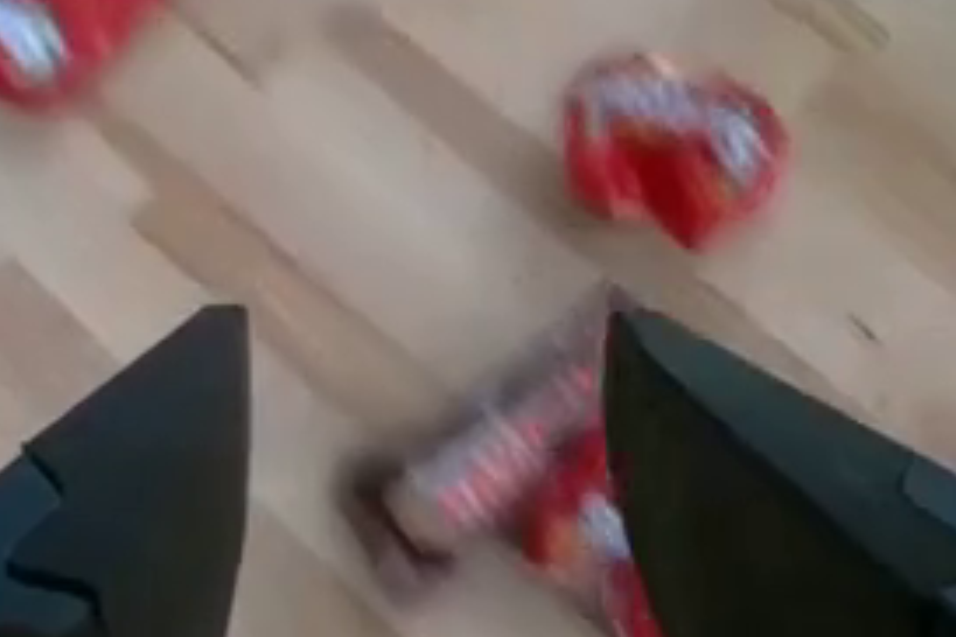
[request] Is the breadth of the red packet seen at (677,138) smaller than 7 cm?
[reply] Yep
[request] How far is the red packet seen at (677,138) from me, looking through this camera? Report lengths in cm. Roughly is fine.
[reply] About 32 cm
